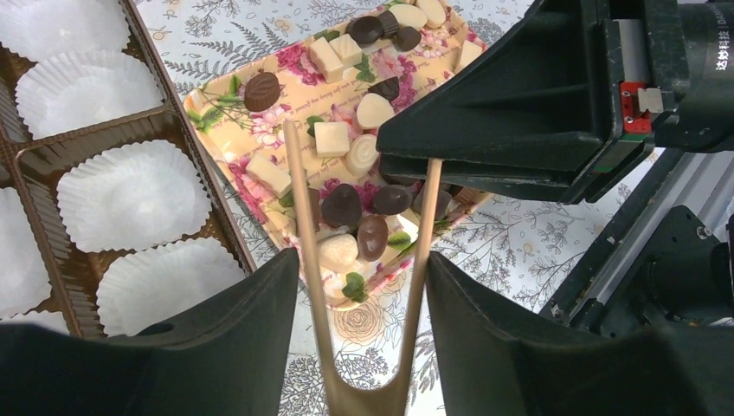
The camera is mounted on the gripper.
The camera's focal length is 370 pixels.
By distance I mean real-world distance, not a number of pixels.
I'm wondering how far the spot at (650, 211) is from the spot at (88, 22). Roughly is fine.
571 millimeters
distance from the spot at (483, 259) to the spot at (608, 269)? Roughly is fine.
146 millimeters
How far into the scene is the chocolate at (342, 206), counting from the camera? Roughly is fine.
290 millimeters
what depth is the flower-patterned tray at (227, 138) at
Roughly is fine.
302 millimeters
